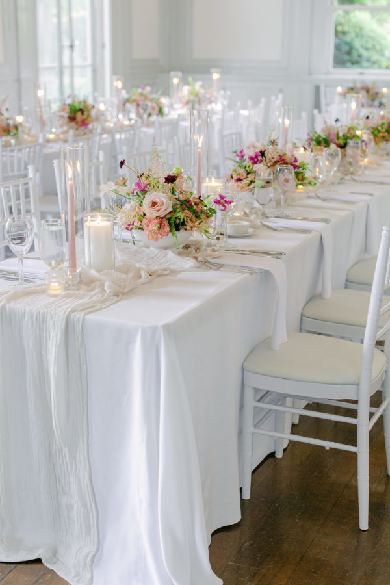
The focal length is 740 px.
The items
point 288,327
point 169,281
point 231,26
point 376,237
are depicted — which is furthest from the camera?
point 231,26

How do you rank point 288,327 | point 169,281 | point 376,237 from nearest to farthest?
point 169,281
point 288,327
point 376,237

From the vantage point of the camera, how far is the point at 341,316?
298 cm

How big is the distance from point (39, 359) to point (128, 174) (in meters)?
1.97

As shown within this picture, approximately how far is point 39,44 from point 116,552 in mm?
7722

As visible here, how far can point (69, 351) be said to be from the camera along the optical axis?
204cm

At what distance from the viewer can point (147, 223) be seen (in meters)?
2.47

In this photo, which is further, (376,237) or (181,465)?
(376,237)

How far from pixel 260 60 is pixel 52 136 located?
590 centimetres

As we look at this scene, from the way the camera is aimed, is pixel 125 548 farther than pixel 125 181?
No

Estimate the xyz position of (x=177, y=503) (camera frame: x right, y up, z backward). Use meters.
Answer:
(-0.05, -0.56, -1.97)

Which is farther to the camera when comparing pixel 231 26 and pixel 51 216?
pixel 231 26

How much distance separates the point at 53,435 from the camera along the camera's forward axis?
2156 mm

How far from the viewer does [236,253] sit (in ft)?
8.84

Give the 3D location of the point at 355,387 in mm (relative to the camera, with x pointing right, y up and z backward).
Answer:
(520, -307, -2406)

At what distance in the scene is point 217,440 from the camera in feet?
7.68

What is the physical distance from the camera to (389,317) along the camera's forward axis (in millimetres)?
2709

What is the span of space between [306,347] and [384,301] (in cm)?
78

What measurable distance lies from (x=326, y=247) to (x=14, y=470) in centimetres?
158

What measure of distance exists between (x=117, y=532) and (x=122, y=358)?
0.52 meters

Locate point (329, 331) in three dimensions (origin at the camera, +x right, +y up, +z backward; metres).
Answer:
(0.54, -0.16, -2.98)

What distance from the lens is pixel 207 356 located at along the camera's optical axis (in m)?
2.18

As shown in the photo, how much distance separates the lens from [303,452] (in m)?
3.03
